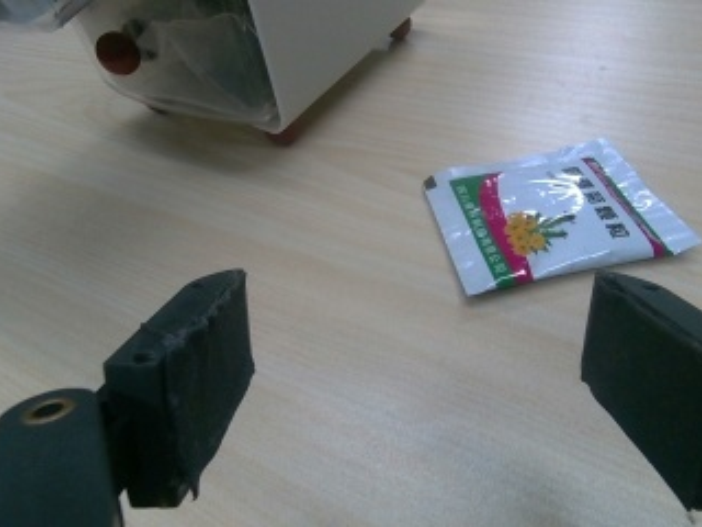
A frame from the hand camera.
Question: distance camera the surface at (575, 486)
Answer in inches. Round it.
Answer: around 5 in

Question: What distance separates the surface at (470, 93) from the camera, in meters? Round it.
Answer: around 0.25 m

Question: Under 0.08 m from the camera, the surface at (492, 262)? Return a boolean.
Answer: false

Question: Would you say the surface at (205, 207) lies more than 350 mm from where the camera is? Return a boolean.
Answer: false

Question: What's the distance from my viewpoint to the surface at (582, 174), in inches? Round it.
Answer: around 7 in

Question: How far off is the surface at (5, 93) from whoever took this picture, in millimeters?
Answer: around 330 mm

